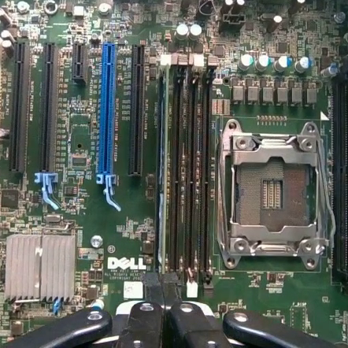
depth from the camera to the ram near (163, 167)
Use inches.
8.1 inches
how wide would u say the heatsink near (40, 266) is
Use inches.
1.8 inches
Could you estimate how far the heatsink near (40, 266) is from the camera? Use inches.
8.2 inches
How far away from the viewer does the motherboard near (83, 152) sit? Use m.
0.219 meters
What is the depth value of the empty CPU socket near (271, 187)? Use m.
0.217 meters
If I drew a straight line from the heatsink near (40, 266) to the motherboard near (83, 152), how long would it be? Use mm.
83 millimeters
